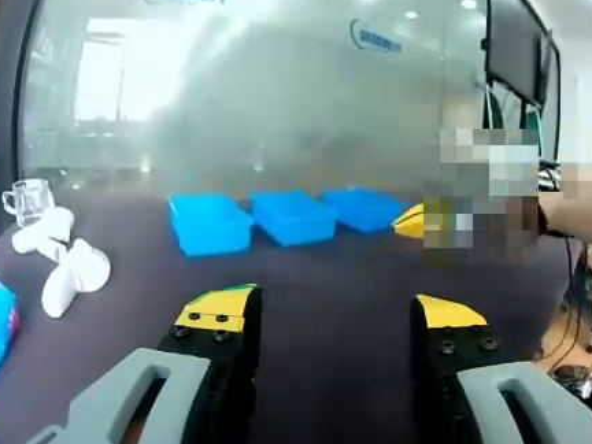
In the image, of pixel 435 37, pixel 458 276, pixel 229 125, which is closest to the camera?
pixel 458 276

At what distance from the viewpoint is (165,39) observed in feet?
1.773

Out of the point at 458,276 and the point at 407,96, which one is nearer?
the point at 458,276

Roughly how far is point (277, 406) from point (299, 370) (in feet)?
0.152

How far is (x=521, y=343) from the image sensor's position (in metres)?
0.230

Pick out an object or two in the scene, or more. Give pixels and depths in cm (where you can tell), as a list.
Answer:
- dark counter [319,277]: 40.9 cm
- glass mug [25,199]

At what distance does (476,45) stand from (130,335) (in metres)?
1.678

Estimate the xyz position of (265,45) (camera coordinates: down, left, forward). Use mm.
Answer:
(-454, 96, 659)

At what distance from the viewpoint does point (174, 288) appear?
342 millimetres

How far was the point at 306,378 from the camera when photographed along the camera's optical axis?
226 millimetres

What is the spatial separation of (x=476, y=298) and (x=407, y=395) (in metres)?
0.210

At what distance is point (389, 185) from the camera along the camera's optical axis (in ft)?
3.396

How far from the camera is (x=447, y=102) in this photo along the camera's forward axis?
1.059 meters

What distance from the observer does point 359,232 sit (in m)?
0.599

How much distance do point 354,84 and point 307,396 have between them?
2.825 feet

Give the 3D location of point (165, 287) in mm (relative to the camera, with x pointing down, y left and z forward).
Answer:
(88, 169, 342)

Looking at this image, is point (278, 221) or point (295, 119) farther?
point (295, 119)

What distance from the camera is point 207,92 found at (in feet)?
2.105
